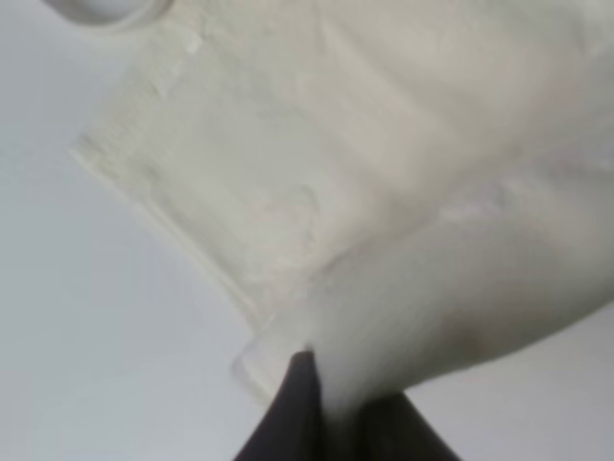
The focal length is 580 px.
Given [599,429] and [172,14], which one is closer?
[599,429]

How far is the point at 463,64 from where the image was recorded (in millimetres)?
204

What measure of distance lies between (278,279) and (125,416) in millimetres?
88

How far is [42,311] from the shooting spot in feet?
0.855

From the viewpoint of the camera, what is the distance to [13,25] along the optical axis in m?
0.270

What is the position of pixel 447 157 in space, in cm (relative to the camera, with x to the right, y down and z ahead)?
(5.0, -2.5, 20.7)

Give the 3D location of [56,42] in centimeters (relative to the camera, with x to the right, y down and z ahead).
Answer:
(-11.1, -8.2, 26.1)

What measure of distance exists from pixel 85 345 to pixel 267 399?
86 mm

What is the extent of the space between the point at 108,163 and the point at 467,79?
15.0cm

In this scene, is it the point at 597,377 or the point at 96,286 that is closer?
the point at 597,377

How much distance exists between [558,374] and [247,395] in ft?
0.362

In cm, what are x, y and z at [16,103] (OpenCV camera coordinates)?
(-13.2, -5.7, 26.9)

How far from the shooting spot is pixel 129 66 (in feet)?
0.812

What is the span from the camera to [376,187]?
0.703 ft

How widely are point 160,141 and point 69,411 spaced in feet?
0.400

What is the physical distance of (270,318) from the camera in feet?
0.734

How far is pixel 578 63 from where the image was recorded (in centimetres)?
19.4

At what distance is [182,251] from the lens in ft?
0.774

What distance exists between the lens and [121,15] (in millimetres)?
248

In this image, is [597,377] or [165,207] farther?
[165,207]

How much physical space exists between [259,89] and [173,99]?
38mm
